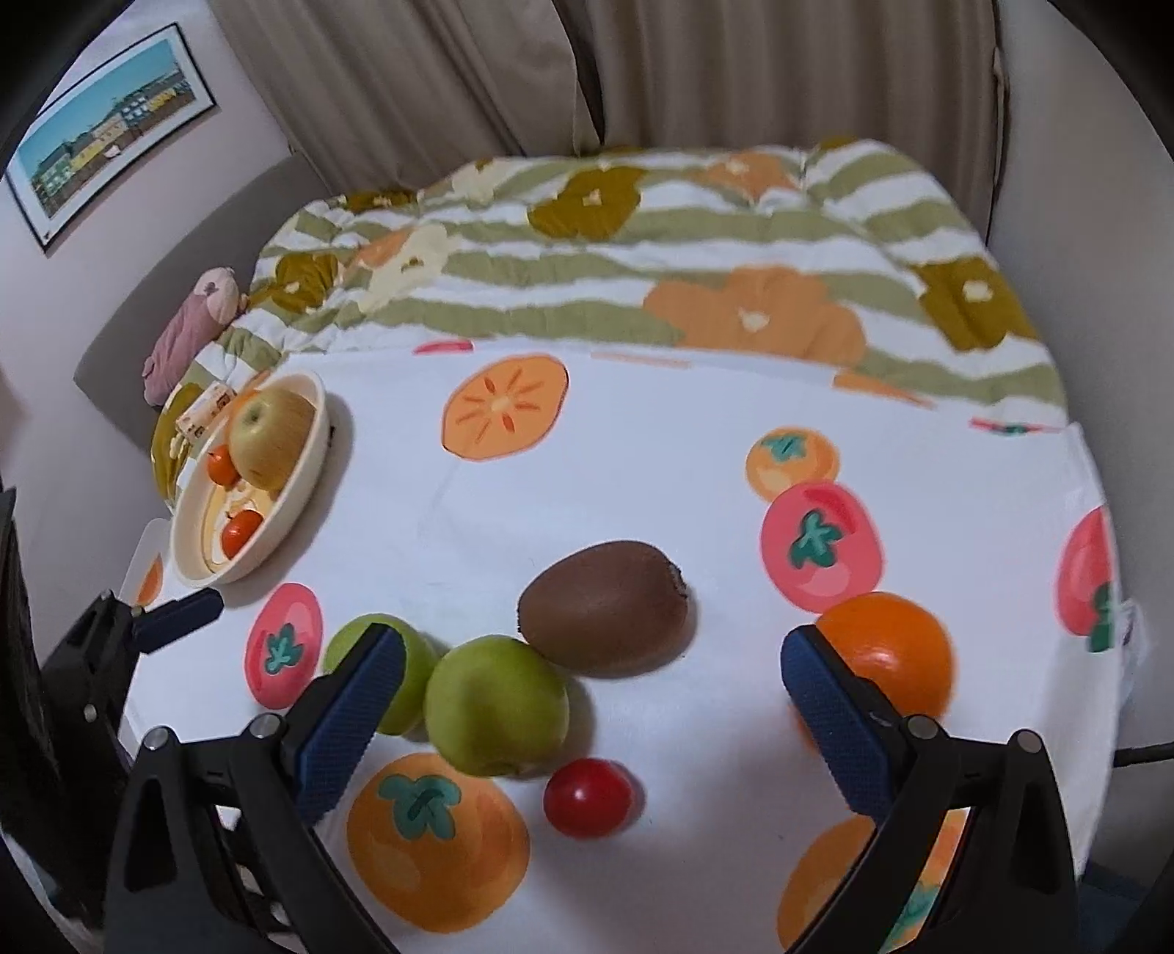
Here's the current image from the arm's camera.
Checking the yellow apple near (271,425) against the kiwi, the one with less depth is the kiwi.
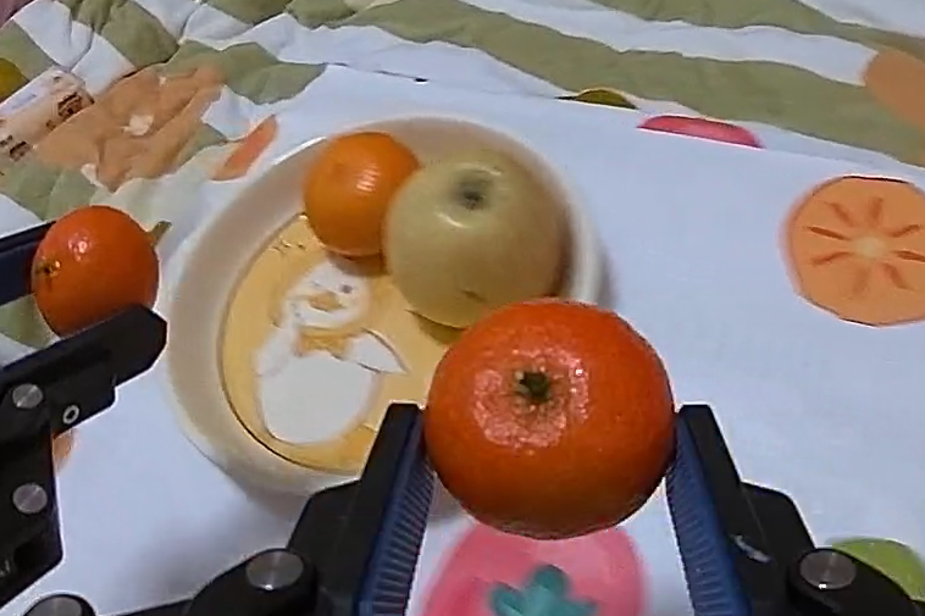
Checking the tangerine near (549,408) against the plate, the one with less depth is the tangerine.
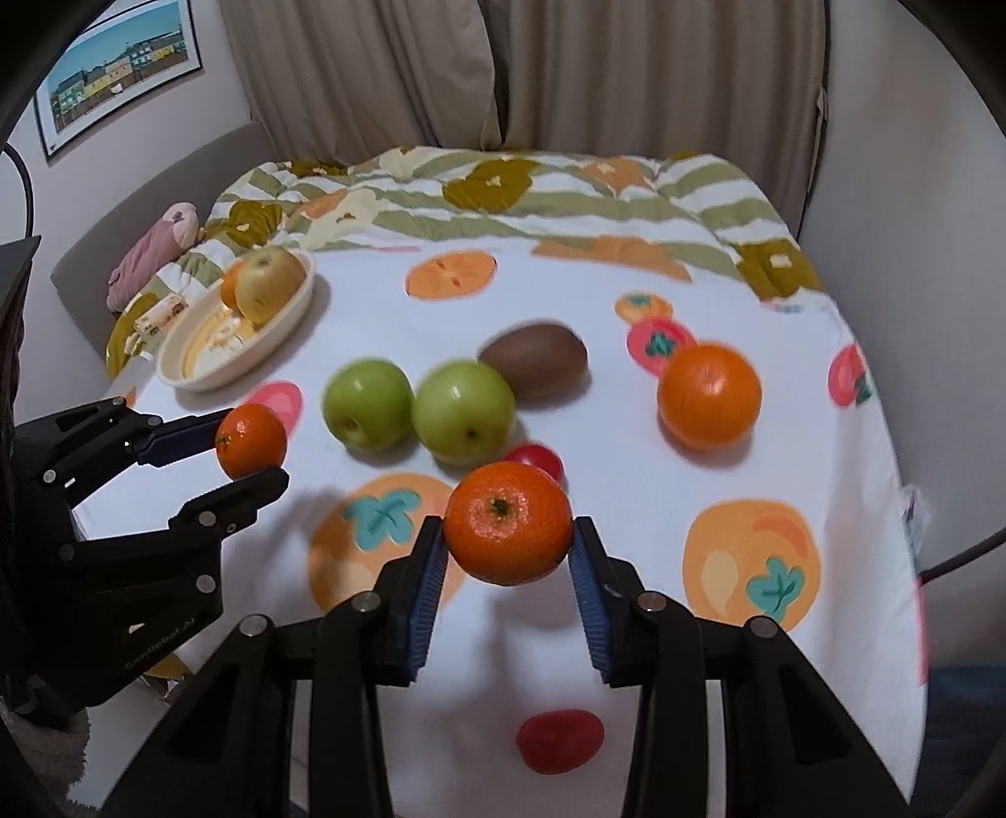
Checking the plate against the kiwi, the one with less depth is the kiwi.
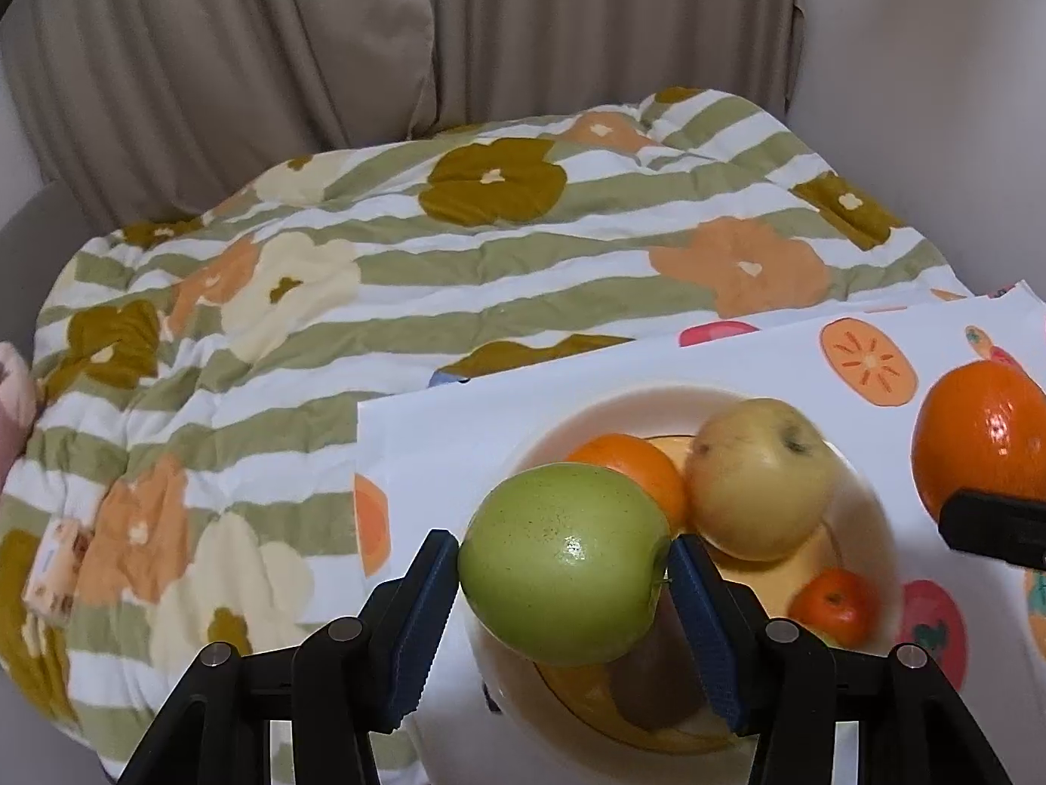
Checking the green apple near (562,554) against the white bowl, the one with less depth is the green apple.
